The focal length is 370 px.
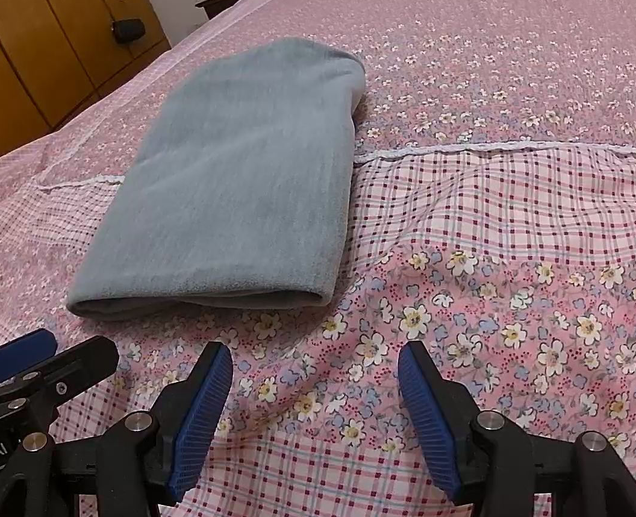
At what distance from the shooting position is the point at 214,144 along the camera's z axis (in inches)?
8.23

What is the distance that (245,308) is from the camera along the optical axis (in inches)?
5.72

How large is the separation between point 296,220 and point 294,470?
0.312 ft

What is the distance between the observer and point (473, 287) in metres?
0.124

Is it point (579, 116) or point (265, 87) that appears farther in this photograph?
point (265, 87)

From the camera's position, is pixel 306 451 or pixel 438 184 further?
pixel 438 184

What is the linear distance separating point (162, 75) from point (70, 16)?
1816 millimetres

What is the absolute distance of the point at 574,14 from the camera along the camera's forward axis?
270 millimetres

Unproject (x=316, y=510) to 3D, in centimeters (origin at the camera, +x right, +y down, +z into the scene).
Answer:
(0.0, 8.4, 10.1)

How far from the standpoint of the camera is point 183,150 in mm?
216

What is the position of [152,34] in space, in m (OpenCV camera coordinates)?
(-1.125, -1.516, 1.966)

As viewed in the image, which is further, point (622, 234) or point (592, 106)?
point (592, 106)

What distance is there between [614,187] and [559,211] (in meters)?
0.036

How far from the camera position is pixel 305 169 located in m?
0.166

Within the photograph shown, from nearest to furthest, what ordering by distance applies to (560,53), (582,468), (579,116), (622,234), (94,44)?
1. (582,468)
2. (622,234)
3. (579,116)
4. (560,53)
5. (94,44)

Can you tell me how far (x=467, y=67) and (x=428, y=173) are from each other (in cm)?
12.7

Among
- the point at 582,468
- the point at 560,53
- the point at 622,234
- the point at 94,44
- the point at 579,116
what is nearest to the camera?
the point at 582,468

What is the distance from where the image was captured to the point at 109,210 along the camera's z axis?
200 millimetres

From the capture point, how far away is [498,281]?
0.122 metres

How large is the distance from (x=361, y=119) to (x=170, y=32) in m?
2.618

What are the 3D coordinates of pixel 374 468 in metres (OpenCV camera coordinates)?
(0.019, 0.069, 0.105)

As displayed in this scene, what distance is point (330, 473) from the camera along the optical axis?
0.107 metres

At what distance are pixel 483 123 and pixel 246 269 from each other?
151mm
